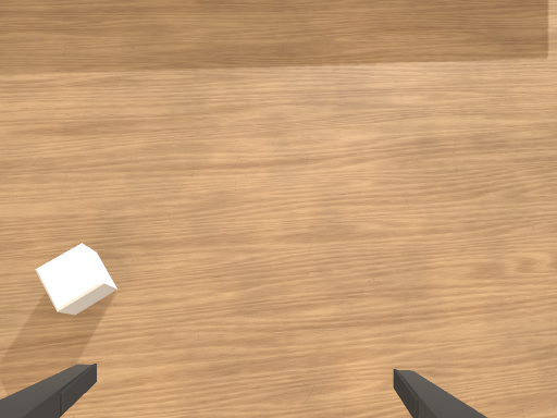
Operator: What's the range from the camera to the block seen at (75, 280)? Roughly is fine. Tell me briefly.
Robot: Somewhere near 0.23 metres.
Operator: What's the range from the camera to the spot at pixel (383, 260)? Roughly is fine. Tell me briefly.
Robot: Somewhere near 0.28 metres.
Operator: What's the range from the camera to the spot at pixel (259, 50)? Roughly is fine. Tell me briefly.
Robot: Somewhere near 0.32 metres.
